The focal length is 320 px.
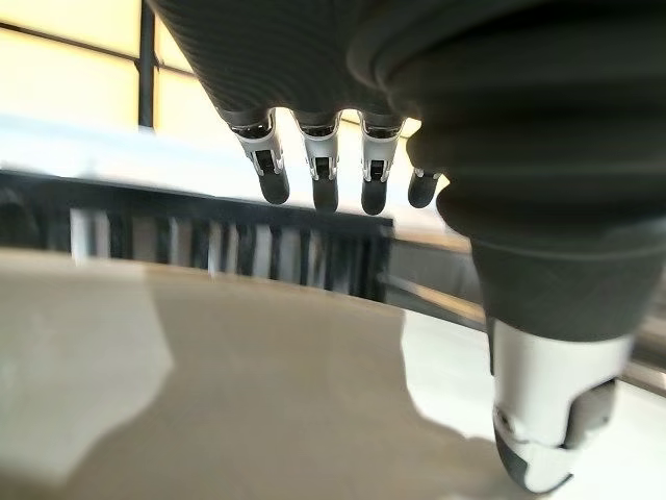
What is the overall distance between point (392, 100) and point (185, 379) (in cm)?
13.0

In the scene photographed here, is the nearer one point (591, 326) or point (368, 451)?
point (591, 326)

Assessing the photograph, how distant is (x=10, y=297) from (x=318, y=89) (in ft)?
0.594

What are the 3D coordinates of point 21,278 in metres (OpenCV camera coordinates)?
(-0.166, 0.006, 0.169)

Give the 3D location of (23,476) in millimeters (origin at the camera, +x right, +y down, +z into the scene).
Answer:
(-87, 57, 88)

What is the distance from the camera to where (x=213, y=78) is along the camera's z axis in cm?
7.7

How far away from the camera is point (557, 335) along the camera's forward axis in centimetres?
6.4

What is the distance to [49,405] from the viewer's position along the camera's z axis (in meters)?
0.111

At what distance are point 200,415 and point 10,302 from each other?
0.114m

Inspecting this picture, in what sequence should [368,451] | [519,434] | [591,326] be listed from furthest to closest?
[368,451], [519,434], [591,326]

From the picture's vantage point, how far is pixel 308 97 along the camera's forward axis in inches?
3.03

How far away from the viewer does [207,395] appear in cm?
13.0

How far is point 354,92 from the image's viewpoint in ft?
0.242

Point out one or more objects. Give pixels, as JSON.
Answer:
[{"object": "plate", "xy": [208, 397]}]

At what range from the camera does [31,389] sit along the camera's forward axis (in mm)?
115

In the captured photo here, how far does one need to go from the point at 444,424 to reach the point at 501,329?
0.085 m

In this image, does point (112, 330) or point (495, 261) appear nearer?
point (495, 261)

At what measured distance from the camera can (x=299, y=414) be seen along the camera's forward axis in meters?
0.131
